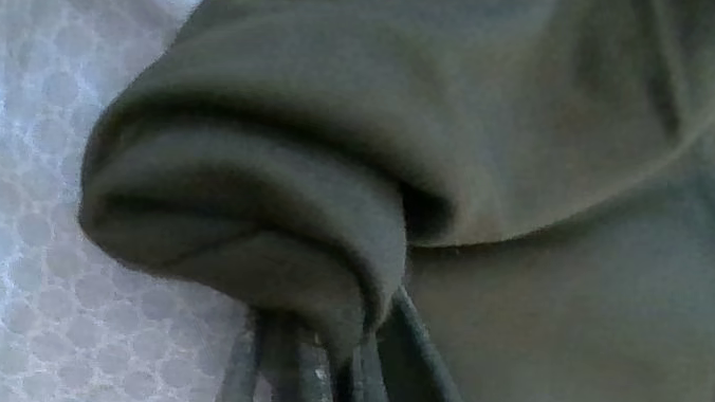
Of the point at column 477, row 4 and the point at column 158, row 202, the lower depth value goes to the point at column 158, row 202.
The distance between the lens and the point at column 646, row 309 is 169 mm.
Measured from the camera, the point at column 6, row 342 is 127 mm away.
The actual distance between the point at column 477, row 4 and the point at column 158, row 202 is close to 70 mm.
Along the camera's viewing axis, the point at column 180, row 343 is 137 mm out.
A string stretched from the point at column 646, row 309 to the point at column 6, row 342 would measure 143 mm.
